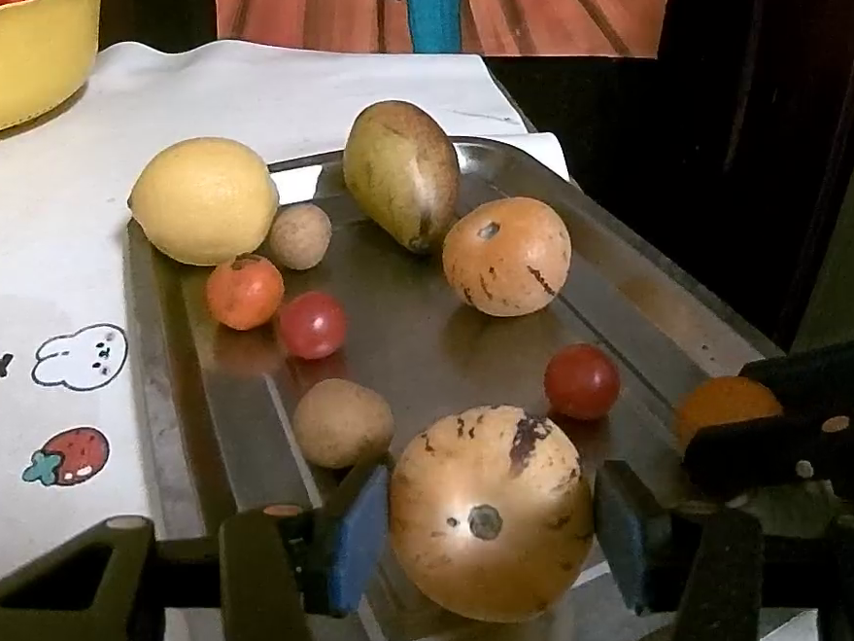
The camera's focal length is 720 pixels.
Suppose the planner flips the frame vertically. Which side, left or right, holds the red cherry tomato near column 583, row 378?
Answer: right
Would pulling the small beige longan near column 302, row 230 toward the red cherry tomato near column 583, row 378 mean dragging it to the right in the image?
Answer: yes
